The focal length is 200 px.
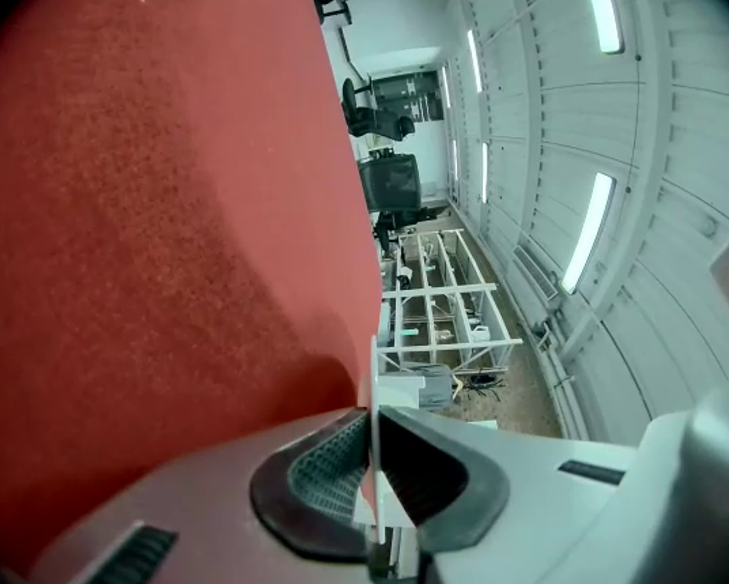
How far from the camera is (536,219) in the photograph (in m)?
2.536

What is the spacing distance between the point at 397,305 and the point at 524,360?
6.232ft

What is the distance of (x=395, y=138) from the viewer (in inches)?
85.47

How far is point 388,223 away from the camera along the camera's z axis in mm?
3080

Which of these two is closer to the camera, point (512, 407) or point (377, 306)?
point (377, 306)

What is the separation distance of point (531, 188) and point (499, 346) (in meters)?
2.367

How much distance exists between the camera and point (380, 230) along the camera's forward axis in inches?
124.79

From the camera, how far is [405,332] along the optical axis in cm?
236.3

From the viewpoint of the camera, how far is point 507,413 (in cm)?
185.0

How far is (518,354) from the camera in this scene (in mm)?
2315

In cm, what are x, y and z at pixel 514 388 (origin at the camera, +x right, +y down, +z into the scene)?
(186.1, 116.4, 202.4)

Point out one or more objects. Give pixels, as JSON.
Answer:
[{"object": "red tabletop", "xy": [138, 233]}]

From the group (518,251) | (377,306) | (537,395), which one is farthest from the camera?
(518,251)

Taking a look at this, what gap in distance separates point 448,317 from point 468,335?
84.8 centimetres

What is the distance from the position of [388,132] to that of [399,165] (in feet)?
3.212

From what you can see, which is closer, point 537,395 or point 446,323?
point 537,395

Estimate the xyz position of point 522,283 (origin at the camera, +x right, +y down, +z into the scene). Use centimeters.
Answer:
(243.0, -16.6, 270.1)

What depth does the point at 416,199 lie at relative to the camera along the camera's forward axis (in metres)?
1.697
